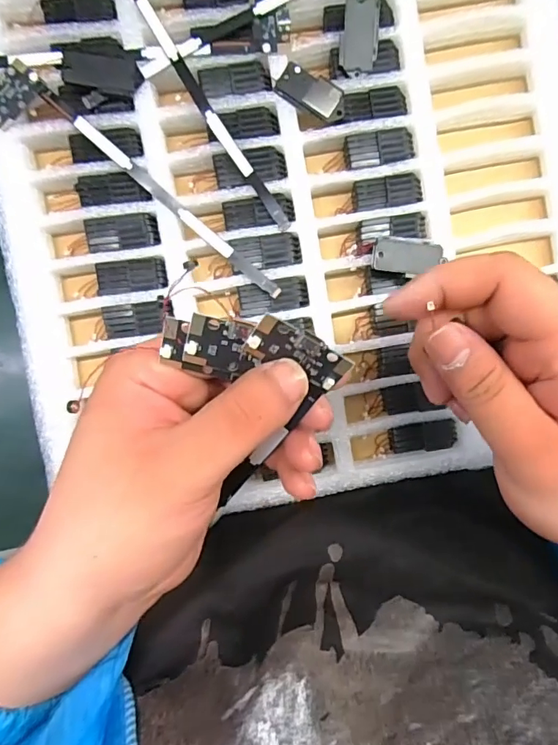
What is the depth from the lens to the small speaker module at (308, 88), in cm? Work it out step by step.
Opposite edges: (277, 78), (343, 113)
Physical size across the line of sight ~ 4.2 cm
Apparent size = sqrt((343 - 277)**2 + (113 - 78)**2) = 75 px
Focal length ~ 470 px
Depth = focal length * physical size / apparent size = 470 * 4.2 / 75 = 26.3 cm
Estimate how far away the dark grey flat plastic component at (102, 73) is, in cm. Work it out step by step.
Opposite edges: (61, 69), (143, 78)
Physical size across the line of sight ~ 4.5 cm
Apparent size = sqrt((143 - 61)**2 + (78 - 69)**2) = 82 px
Depth = focal length * physical size / apparent size = 470 * 4.5 / 82 = 25.8 cm
